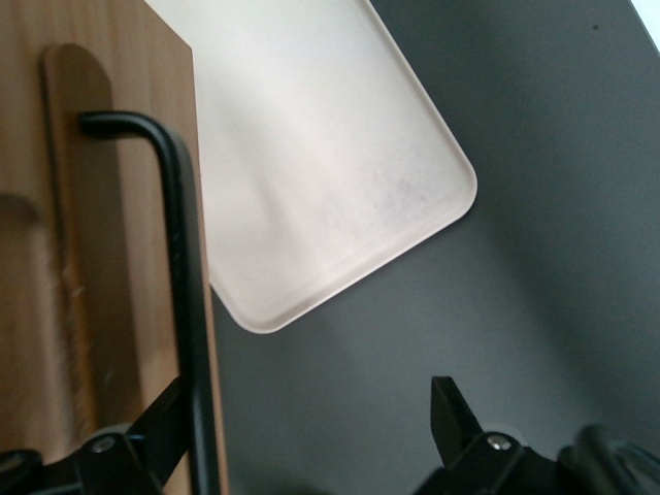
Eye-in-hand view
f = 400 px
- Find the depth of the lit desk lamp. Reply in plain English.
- I can't find the lit desk lamp in this picture.
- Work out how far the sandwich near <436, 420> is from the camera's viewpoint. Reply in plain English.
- I can't answer that: there isn't a sandwich in the photo.
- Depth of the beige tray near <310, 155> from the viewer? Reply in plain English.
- That's 381 mm.
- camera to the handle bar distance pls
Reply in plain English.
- Looks like 117 mm.
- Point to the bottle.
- I can't spot any bottle.
